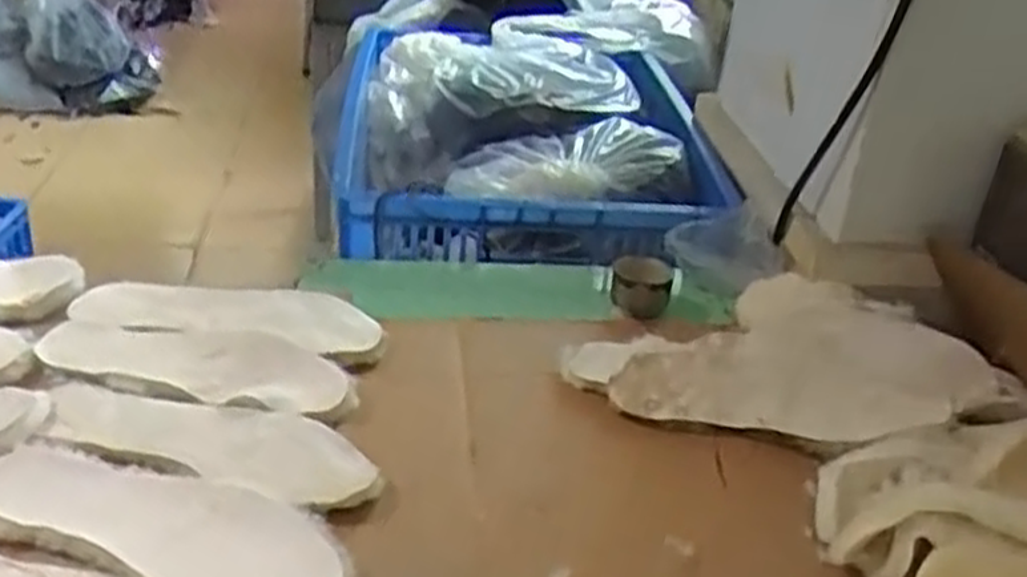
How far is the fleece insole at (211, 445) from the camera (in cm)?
76.2
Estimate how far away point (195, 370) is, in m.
0.849
